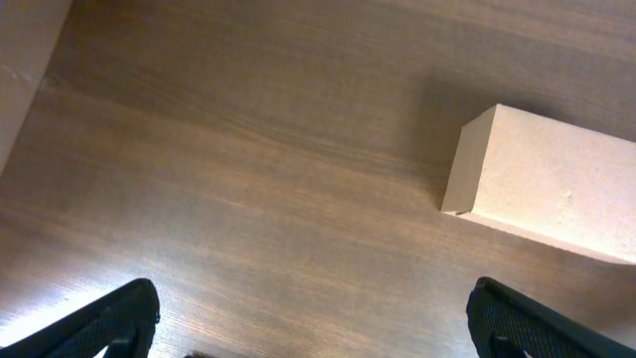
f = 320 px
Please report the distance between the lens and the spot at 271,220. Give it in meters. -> around 0.472 meters
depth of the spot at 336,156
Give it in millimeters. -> around 483 millimeters
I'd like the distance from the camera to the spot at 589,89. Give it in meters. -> around 0.490 meters
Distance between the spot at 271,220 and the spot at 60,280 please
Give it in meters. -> around 0.322 meters
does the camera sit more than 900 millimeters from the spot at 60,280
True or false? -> false
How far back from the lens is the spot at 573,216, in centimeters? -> around 36.2 centimeters
